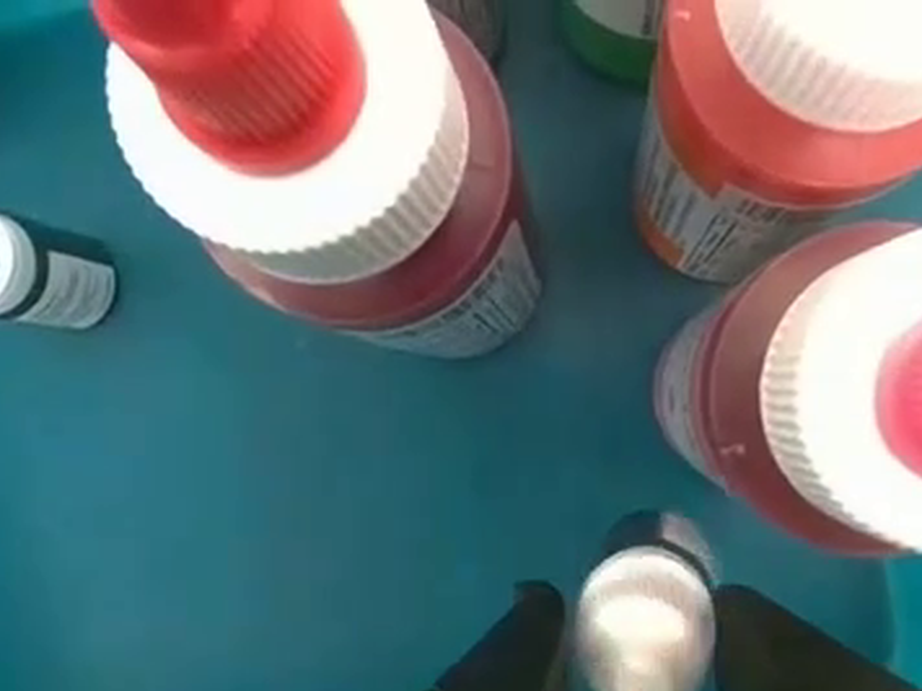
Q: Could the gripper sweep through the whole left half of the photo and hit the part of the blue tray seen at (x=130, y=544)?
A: Yes.
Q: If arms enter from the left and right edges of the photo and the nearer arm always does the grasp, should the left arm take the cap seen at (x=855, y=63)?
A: No.
